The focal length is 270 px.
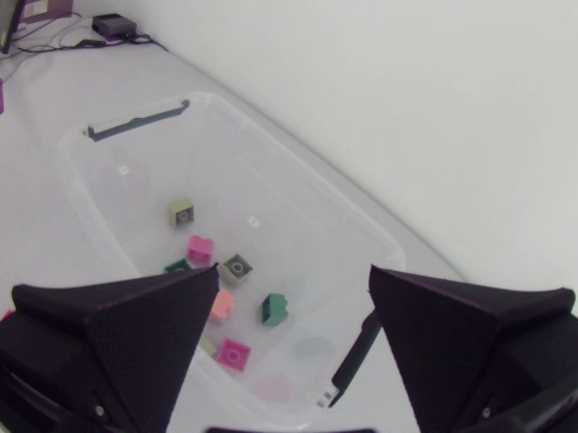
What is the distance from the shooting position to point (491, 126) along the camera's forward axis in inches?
14.80

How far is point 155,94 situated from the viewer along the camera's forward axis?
1.787 ft

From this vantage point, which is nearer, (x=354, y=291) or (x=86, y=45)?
(x=354, y=291)

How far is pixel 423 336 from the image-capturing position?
66 mm

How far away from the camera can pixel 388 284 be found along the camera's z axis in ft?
0.289

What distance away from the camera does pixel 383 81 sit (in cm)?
45.6

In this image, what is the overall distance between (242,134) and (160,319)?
24.4 cm

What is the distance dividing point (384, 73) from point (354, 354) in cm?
48.4

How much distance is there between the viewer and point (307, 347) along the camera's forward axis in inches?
12.73

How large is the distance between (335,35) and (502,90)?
341mm

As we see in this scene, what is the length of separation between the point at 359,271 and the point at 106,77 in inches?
28.51

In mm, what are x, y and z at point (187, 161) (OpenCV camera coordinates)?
(-130, -68, 327)

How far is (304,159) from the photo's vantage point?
1.916 ft

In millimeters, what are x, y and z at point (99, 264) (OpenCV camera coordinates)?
(-239, 63, 282)

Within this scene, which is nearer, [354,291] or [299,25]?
[354,291]

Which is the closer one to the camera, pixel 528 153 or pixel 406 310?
pixel 406 310

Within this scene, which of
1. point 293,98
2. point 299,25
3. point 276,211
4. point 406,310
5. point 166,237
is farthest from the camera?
point 293,98

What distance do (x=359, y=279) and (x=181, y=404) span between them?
23.3 centimetres

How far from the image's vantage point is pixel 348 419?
27.0cm

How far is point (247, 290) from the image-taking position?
1.133 ft

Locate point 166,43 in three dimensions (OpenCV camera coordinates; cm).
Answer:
(-41.1, -56.3, 70.8)

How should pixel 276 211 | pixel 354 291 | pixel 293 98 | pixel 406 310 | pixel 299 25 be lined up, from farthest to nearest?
pixel 293 98, pixel 299 25, pixel 276 211, pixel 354 291, pixel 406 310

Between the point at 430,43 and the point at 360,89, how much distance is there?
17.2 centimetres
